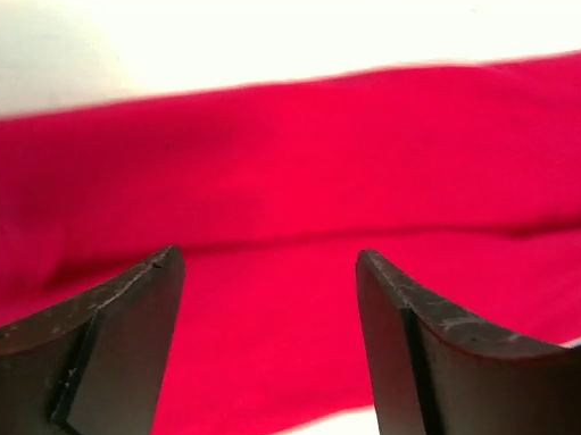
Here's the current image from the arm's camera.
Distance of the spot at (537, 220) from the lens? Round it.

The depth of the spot at (537, 220) is 30cm.

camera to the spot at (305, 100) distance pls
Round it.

The depth of the spot at (305, 100) is 21cm.

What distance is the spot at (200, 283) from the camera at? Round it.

The spot at (200, 283) appears at a camera distance of 22cm.

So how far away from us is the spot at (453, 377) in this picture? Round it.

The spot at (453, 377) is at a depth of 7cm.

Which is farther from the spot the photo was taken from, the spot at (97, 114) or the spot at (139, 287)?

Between the spot at (139, 287) and the spot at (97, 114), the one that lies farther from the camera is the spot at (97, 114).

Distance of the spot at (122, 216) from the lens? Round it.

Looking through the camera, the spot at (122, 216) is about 20cm away.

